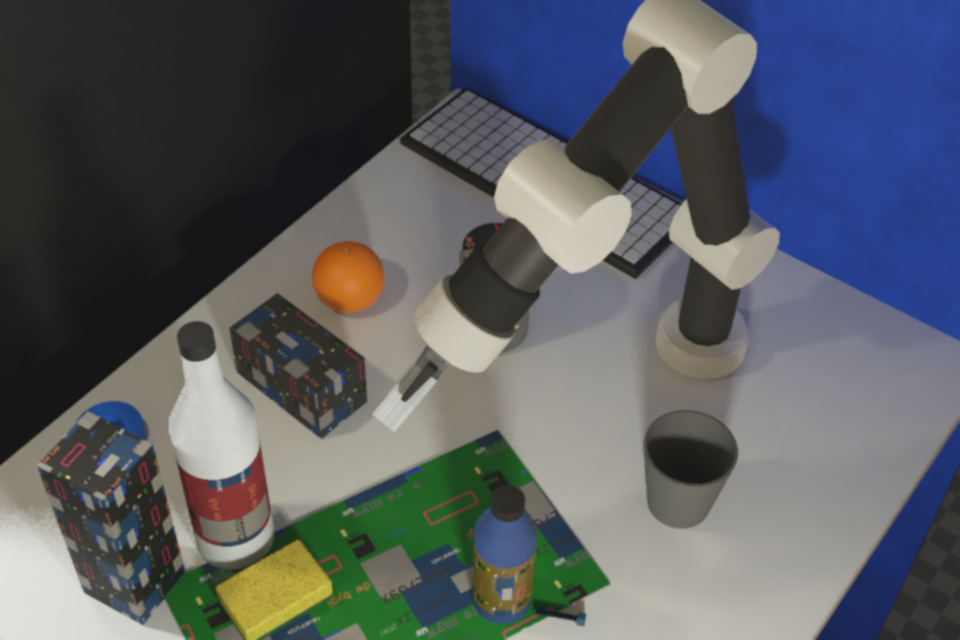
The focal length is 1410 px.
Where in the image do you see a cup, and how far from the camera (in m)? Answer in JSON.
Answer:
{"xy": [686, 460], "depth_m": 1.418}

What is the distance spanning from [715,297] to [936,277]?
0.27m

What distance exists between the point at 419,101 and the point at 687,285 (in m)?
1.81

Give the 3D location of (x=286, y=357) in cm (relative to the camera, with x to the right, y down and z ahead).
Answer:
(-19.7, 3.8, 143.4)

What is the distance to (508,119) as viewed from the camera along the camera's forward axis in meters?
1.78

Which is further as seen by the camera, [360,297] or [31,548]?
[360,297]

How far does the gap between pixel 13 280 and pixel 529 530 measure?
0.61 meters

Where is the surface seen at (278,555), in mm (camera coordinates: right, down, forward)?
(-190, 222, 1331)

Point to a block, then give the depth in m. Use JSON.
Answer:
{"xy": [393, 402], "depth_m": 1.194}

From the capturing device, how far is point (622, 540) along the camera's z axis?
138.6 cm

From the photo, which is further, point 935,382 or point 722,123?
point 935,382

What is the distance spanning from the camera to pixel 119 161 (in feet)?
4.93

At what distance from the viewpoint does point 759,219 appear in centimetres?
139.4

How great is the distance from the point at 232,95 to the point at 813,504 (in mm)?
783

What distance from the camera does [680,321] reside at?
4.970 feet

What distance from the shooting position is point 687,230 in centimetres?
140.9

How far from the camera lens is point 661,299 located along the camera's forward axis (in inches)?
62.96

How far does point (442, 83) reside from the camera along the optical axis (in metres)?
3.23

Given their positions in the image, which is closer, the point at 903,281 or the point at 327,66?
the point at 903,281
